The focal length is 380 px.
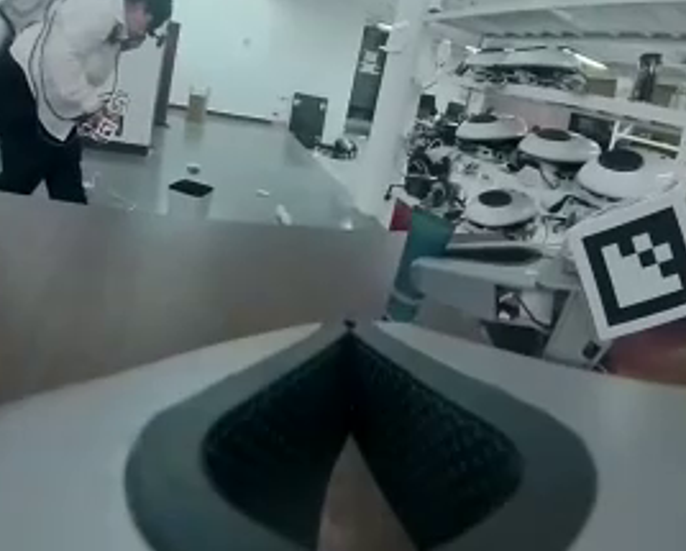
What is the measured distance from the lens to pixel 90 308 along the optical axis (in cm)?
34.4

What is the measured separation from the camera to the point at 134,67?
268.5cm

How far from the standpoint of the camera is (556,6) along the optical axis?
4.148 ft

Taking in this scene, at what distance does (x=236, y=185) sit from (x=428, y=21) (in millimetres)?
1927

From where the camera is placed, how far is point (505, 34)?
222.5cm

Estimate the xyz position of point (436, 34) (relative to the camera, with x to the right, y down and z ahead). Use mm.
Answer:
(690, -1675, 2332)

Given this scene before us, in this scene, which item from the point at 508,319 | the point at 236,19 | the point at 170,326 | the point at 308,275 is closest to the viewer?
the point at 508,319

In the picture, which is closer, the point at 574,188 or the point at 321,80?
the point at 574,188

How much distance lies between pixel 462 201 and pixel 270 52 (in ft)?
13.878

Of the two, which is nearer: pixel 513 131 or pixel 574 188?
pixel 574 188

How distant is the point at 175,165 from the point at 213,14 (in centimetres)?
298.4

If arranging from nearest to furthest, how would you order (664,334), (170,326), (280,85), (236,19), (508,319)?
(664,334), (508,319), (170,326), (236,19), (280,85)

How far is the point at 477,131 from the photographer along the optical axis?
75.39 inches

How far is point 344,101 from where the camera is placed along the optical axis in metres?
5.647

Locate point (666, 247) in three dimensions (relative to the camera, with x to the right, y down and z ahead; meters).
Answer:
(0.162, -0.002, 0.166)

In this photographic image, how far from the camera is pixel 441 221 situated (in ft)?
0.958

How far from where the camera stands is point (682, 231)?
160 millimetres

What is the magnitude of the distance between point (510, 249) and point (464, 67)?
2.078m

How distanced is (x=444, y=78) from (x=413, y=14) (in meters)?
0.632

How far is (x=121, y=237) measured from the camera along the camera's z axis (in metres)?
0.470

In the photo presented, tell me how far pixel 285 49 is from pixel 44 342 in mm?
5772

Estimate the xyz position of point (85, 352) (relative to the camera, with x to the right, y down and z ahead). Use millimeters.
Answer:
(-208, 75, 301)

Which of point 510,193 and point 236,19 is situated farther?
point 236,19
